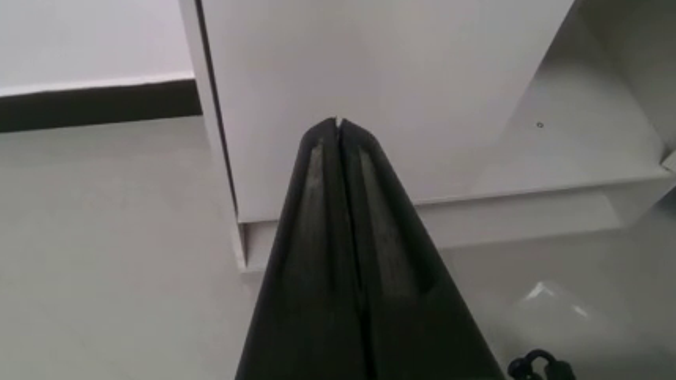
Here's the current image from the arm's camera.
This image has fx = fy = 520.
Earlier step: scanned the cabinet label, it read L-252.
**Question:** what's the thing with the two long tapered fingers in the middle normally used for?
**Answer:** gripping and picking up objects

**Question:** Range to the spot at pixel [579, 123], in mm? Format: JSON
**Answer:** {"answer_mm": 516}

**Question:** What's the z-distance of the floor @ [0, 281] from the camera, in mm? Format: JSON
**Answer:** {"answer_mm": 506}

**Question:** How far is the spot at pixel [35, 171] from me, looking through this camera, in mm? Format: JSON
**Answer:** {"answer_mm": 569}

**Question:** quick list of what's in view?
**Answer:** A black two-finger gripper, a white cabinet with an open section, a pale floor, a white wall with a dark baseboard, and a small black object at the bottom right.

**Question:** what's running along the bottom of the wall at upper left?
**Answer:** a dark baseboard strip

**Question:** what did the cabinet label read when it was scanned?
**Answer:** The cabinet label read L-252.

